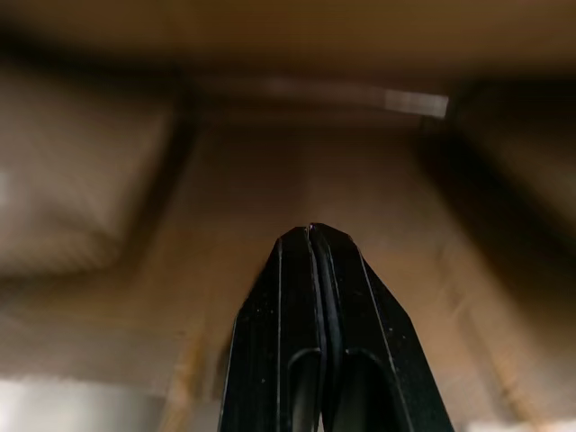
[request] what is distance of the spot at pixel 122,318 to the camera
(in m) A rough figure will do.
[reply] Close to 0.09 m.
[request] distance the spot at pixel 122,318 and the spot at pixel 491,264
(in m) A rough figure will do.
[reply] Best guess: 0.10 m.
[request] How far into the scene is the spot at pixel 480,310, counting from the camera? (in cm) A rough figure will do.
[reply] Roughly 10 cm from the viewpoint.
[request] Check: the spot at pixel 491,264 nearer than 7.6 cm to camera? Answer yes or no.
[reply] No
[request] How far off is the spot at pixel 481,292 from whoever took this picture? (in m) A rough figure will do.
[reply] Close to 0.10 m.
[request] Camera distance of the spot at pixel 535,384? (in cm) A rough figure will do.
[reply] Somewhere near 8 cm.
